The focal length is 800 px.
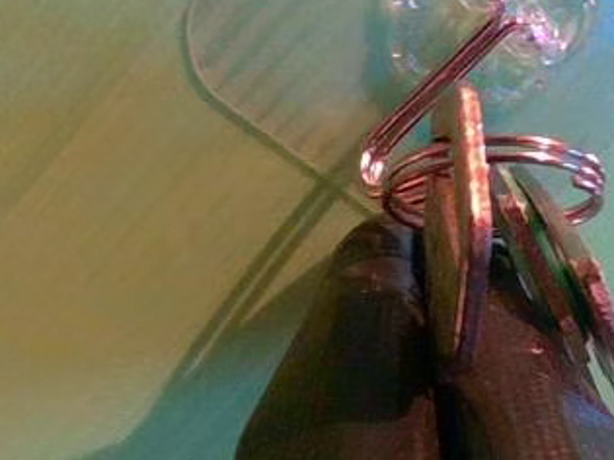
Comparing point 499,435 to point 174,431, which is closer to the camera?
point 499,435

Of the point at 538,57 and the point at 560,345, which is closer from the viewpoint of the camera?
the point at 560,345

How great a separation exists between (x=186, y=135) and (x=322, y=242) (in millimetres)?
24

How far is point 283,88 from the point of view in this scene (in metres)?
0.098

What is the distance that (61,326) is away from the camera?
107 millimetres

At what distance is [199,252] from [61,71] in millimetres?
30

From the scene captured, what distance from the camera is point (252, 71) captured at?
96 mm

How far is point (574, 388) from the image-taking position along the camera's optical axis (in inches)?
2.66

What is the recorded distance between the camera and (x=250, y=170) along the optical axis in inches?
4.01

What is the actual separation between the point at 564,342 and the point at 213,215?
0.048 meters

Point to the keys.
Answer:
(464,215)

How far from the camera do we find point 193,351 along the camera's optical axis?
114 mm

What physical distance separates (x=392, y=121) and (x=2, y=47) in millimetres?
47

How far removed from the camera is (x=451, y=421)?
0.216 ft

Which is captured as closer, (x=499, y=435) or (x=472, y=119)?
(x=499, y=435)

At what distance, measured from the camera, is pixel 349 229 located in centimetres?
10.8

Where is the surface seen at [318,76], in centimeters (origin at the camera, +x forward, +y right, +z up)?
(9.8, 0.2, 1.9)

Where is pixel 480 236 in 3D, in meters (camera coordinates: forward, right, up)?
(0.071, 0.016, -0.001)
